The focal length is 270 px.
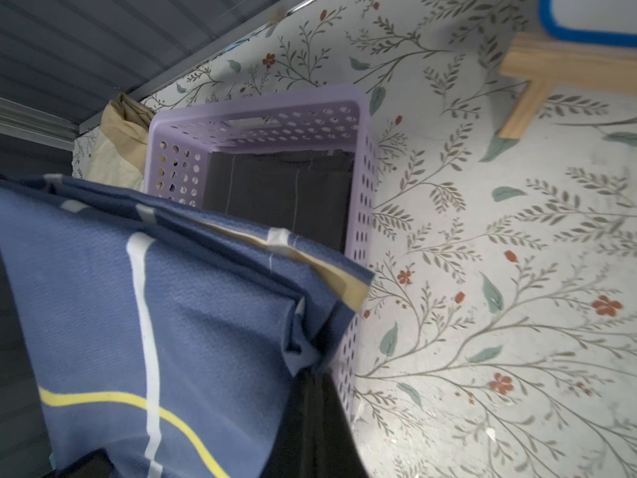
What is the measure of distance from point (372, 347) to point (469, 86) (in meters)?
0.242

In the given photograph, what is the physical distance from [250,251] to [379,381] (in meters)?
0.219

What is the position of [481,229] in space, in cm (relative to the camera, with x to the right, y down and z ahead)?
(13.9, -0.8, 22.8)

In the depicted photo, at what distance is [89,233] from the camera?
0.351ft

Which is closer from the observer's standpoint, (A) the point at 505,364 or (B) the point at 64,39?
(A) the point at 505,364

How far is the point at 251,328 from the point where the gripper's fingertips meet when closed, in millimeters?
32

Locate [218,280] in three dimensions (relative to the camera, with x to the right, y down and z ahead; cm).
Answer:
(-3.6, 1.4, 9.7)

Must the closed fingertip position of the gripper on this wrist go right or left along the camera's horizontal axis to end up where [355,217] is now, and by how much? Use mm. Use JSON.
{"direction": "right", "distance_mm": 27}

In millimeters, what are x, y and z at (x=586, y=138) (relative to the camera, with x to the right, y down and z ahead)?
(201, -70, 200)

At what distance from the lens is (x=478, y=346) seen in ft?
0.744

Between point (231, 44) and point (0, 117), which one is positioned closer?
point (231, 44)

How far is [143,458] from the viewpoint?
0.156m

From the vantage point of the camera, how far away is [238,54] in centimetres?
36.3

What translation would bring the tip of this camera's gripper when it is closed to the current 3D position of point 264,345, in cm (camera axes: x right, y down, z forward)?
(-2.1, -1.3, 0.4)

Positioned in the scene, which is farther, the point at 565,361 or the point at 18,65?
the point at 18,65

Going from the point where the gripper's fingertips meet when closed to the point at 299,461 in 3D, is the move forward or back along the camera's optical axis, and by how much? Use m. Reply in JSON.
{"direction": "back", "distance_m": 0.037}

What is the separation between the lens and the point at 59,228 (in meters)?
0.110

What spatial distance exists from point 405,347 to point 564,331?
12.0 centimetres

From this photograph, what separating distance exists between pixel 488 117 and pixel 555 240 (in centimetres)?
10.8

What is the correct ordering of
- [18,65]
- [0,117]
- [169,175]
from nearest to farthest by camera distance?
[169,175] → [18,65] → [0,117]

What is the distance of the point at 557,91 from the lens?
0.683ft

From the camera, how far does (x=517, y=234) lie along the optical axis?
0.713 feet

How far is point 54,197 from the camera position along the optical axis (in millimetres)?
116

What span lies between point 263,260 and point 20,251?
11.5 centimetres

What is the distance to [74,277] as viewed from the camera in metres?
0.117

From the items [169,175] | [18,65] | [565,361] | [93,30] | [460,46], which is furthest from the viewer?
[18,65]
